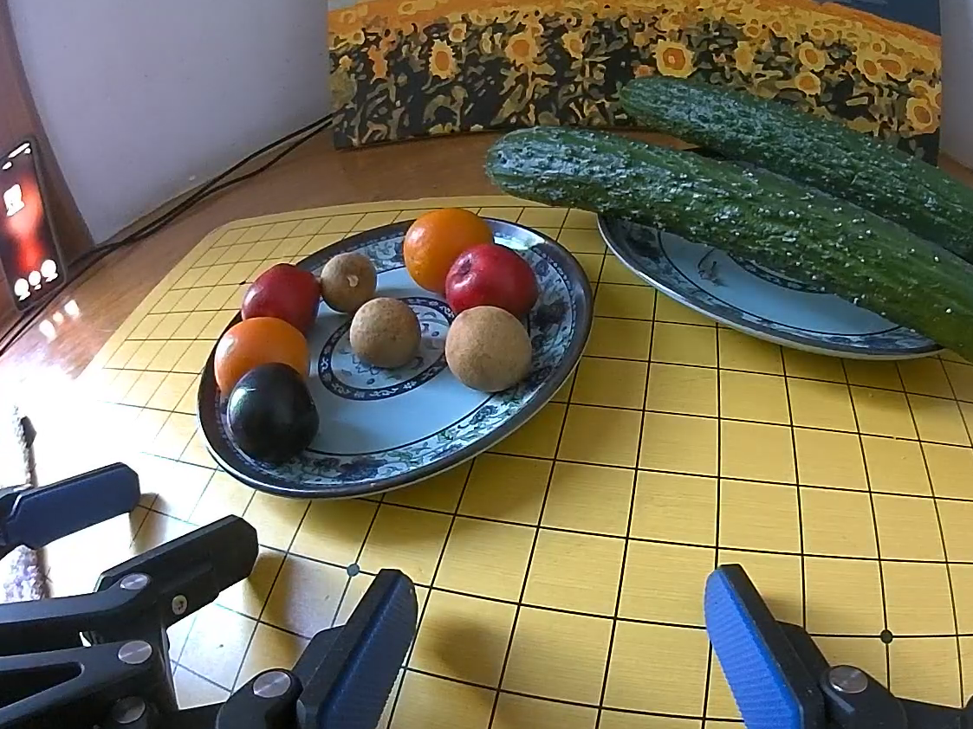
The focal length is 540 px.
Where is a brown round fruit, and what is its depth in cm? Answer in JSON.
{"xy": [486, 342], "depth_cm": 15.2}
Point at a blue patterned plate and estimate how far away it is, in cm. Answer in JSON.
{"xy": [761, 303], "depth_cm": 18.7}
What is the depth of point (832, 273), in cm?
15.0
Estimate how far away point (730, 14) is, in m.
0.279
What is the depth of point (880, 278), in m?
0.139
